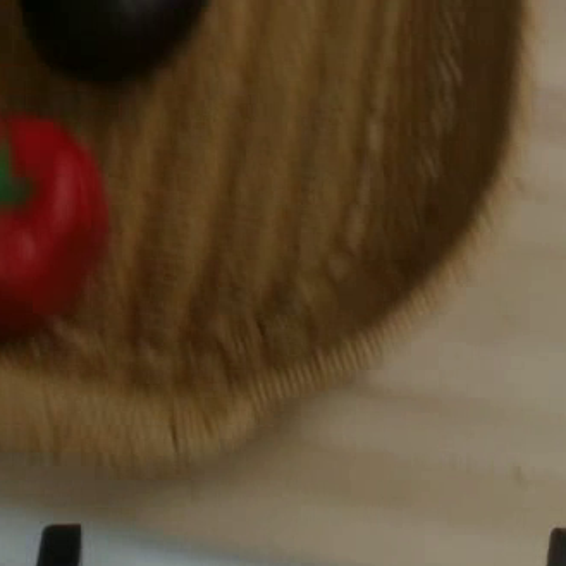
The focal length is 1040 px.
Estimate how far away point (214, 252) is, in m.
0.429
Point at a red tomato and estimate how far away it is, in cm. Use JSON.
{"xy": [6, 222], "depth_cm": 38.6}
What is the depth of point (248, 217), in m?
0.433
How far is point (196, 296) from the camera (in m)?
0.423
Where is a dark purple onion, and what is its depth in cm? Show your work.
Position in the image: (112, 6)
Endpoints: (24, 20), (196, 20)
Apparent span = 196 - 24 = 172 px
Actual span ≈ 7.0 cm
Depth = focal length × actual span / apparent span = 1040 × 7.0 / 172 = 42.3 cm
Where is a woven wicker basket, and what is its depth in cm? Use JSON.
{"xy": [341, 215], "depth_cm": 42.8}
